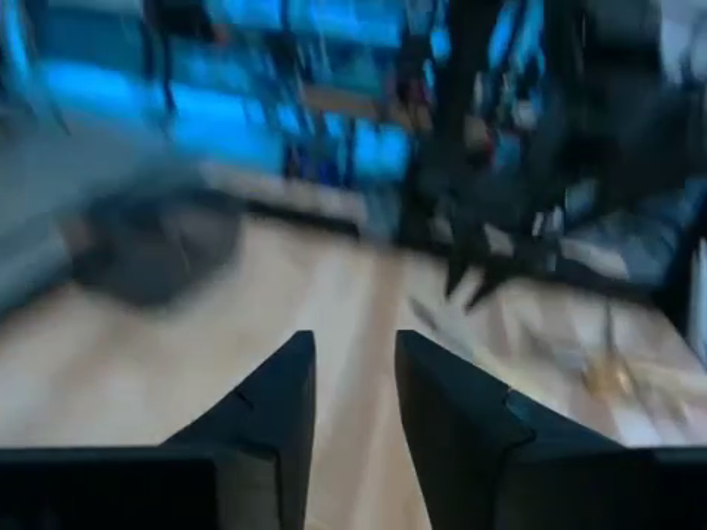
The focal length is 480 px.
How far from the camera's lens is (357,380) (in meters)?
0.45

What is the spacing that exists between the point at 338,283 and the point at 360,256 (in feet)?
0.30

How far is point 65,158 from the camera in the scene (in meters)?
3.00

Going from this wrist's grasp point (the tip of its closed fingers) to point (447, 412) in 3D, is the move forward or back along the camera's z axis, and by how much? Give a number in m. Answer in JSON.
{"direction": "back", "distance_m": 0.033}

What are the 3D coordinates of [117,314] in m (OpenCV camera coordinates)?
(-0.240, 0.050, 0.463)

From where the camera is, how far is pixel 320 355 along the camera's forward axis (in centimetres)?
47.0

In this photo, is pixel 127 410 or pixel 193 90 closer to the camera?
pixel 127 410

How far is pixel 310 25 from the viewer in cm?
315.2

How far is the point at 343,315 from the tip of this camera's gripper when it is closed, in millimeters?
434

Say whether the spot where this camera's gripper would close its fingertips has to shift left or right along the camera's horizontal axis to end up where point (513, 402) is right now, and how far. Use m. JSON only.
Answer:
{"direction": "right", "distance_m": 0.023}

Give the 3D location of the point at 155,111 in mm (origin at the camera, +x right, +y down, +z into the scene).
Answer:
(-1573, -1221, 3662)

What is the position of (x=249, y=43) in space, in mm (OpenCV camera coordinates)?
(-733, -1555, 3300)

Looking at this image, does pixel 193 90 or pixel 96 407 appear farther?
pixel 193 90

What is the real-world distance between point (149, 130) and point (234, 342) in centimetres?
378.4

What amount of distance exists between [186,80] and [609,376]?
3.69 metres

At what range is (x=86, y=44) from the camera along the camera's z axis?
3589mm

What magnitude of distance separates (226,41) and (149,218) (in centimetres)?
318.7

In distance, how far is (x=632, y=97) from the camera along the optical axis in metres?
0.33

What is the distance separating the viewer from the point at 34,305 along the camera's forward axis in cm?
44.8

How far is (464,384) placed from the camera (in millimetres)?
79

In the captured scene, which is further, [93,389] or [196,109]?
[196,109]

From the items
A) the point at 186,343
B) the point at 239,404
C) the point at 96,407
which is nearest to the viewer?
the point at 239,404

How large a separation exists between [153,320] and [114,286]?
0.06 metres

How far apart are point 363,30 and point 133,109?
6.361 feet

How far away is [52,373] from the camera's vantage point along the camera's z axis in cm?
37.9

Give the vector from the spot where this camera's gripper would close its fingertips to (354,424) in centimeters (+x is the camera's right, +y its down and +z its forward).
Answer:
(-0.1, 11.4, 28.9)

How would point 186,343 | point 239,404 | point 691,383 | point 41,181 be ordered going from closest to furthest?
point 239,404 → point 186,343 → point 691,383 → point 41,181
